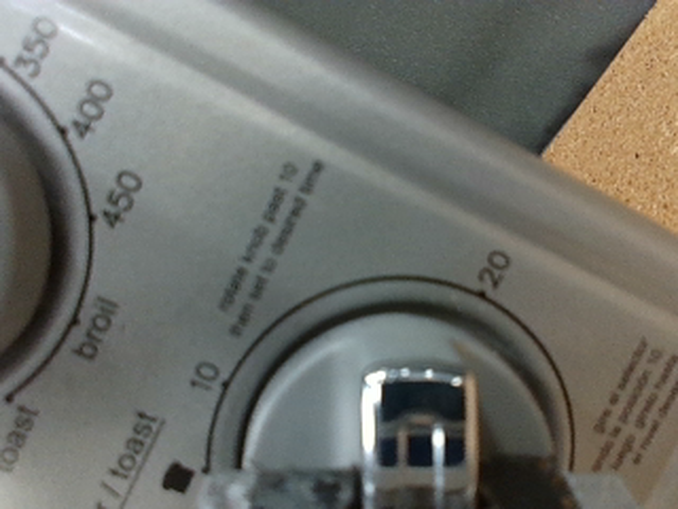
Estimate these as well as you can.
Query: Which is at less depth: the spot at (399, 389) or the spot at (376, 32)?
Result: spot at (399, 389)
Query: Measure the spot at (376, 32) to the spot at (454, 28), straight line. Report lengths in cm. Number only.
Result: 3.9
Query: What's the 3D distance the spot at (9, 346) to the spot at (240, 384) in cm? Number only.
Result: 2.5
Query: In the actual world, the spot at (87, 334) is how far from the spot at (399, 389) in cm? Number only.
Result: 3.4
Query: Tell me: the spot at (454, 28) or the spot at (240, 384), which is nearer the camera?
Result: spot at (240, 384)
